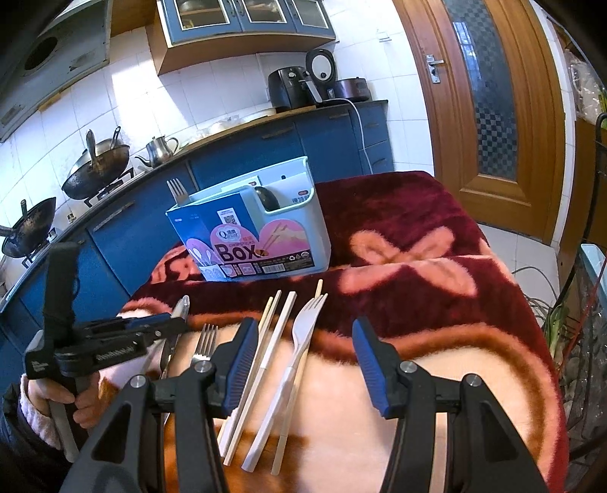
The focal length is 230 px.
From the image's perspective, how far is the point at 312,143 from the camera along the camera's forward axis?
91.4cm

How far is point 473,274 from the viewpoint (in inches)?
7.31

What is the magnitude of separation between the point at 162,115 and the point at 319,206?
1155 mm

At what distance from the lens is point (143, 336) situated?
15.0cm

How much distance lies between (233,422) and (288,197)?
0.24 meters

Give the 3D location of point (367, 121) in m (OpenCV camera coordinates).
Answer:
(0.355, -0.802, 1.103)

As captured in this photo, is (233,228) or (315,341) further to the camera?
(233,228)

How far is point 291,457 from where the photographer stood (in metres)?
0.11

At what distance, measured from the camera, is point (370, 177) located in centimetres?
47.9

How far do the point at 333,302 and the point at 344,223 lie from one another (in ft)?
0.54

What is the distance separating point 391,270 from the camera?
22.8 cm

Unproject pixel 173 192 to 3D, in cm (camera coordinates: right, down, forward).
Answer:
(-18.7, -10.2, 28.6)

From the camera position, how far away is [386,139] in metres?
1.26

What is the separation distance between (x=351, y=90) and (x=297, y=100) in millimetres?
357

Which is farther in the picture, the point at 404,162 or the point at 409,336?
the point at 404,162

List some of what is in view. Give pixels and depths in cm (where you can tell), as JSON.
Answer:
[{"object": "wooden door", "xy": [489, 95]}, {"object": "blue utensil box", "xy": [250, 228], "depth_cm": 23.5}, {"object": "white fork", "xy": [307, 322], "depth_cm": 19.1}, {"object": "dark spoon", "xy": [266, 197]}, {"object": "flowered blanket", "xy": [417, 228], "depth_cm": 27.9}, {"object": "metal fork", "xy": [176, 192], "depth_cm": 28.7}]

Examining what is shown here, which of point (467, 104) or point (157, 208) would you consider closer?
point (157, 208)

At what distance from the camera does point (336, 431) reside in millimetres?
120
